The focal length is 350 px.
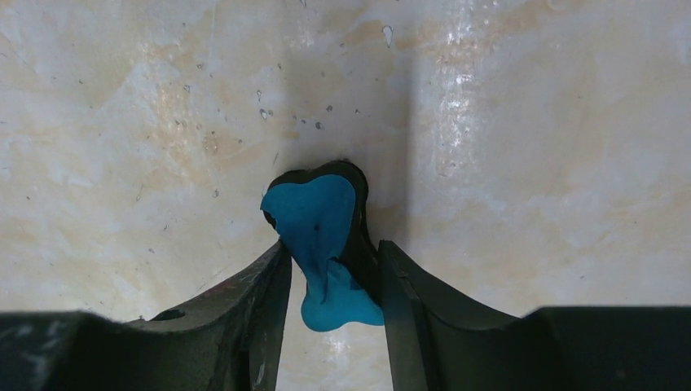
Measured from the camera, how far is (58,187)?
0.507 feet

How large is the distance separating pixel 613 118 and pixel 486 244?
6.8cm

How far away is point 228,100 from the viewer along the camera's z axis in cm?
13.2

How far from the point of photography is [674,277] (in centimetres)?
15.8

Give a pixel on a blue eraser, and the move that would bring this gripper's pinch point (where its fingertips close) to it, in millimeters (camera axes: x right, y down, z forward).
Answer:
(314, 221), offset (-7, -12, -22)

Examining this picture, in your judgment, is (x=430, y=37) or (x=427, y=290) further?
(x=430, y=37)

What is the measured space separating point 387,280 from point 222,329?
0.066m

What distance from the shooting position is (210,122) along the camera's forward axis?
13.6cm

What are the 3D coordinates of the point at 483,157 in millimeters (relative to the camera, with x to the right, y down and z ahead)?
(53, -16, 136)

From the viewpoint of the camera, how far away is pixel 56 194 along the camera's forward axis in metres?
0.156

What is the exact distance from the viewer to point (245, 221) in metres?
0.158

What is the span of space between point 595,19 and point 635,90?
0.099ft

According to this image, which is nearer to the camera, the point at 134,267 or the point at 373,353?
the point at 134,267

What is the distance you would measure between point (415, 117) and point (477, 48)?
30 mm

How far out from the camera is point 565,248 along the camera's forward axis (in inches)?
6.09

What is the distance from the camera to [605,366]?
31mm

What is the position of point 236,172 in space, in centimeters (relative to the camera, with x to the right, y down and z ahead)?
(-4.5, -1.1, 14.6)
